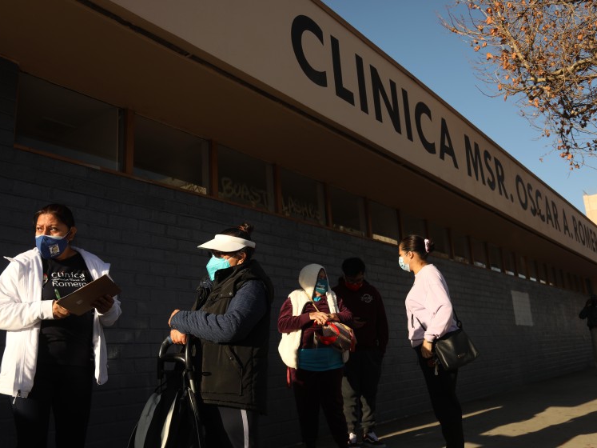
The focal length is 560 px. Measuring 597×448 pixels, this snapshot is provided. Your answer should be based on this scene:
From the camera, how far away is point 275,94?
16.8 feet

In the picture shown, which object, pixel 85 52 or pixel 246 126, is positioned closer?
pixel 85 52

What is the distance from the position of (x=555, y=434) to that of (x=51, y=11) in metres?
6.15

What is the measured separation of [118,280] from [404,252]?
2431mm

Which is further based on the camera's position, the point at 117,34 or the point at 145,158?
the point at 145,158

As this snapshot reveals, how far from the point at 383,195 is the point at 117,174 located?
491cm

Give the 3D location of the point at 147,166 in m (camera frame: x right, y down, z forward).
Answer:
(-1.49, -0.57, 5.48)

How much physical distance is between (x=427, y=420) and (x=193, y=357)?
559 cm

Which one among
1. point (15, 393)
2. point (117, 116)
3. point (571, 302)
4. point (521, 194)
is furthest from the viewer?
point (571, 302)

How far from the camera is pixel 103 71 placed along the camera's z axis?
15.4 ft

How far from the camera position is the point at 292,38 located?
5.36 m

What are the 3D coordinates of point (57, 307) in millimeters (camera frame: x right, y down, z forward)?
(-1206, 417, 2757)

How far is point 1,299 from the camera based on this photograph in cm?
283

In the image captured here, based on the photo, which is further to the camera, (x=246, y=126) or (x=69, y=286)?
(x=246, y=126)

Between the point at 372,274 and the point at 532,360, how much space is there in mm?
7625

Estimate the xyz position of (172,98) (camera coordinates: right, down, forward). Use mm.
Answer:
(-1192, -1188, 5231)

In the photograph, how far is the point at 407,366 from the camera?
8.57 m

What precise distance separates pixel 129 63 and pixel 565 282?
1778cm

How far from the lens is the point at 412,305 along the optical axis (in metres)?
4.48

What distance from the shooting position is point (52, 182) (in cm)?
447

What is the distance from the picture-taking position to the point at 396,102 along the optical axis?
7098 mm

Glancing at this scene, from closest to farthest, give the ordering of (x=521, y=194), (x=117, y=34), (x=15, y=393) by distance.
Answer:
(x=15, y=393) < (x=117, y=34) < (x=521, y=194)

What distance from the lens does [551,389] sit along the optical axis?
11209mm
